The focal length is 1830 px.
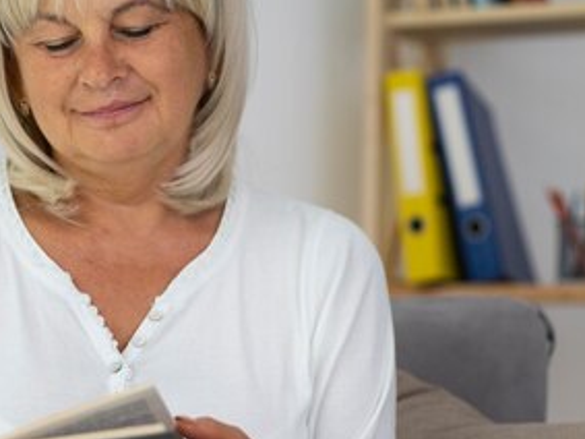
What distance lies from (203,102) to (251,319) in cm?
24

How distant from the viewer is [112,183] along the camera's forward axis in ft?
5.54

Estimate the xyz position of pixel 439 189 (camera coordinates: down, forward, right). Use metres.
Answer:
(-0.05, 3.20, 0.26)

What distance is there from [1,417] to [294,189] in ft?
6.22

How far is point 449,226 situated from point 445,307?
1078 mm

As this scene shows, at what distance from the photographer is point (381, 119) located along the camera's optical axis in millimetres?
3242

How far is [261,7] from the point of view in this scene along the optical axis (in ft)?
11.0

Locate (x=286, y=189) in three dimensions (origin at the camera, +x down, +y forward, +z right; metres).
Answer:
(-0.06, 3.40, -0.01)

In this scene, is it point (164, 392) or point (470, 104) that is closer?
point (164, 392)

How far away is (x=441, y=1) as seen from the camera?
3.29 m

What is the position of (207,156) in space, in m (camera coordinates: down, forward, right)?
(-0.06, 1.72, -0.08)

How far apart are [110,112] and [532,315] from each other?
0.72 m

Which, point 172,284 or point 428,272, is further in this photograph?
point 428,272

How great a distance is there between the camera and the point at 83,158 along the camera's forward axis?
165cm

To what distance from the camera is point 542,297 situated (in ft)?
10.3

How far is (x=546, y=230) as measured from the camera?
3.49 m

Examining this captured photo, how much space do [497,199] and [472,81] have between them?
1.50 feet

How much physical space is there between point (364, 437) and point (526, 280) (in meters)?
1.69

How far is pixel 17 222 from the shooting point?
164cm

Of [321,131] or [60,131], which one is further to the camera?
[321,131]

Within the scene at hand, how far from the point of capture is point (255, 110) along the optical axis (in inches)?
132
